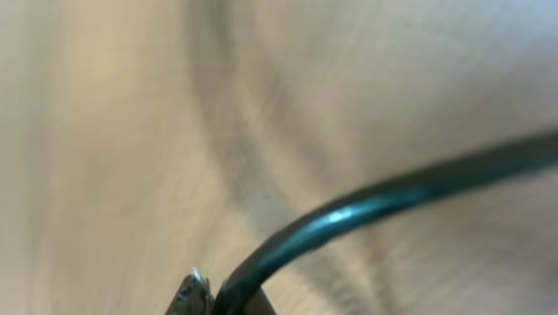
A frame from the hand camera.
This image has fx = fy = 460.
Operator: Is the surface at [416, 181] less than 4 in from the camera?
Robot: no
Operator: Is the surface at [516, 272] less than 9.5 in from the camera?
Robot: yes
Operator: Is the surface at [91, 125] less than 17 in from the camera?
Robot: yes
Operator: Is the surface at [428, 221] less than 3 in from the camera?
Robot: no
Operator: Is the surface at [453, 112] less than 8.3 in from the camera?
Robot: yes
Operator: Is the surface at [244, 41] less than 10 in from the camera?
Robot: yes
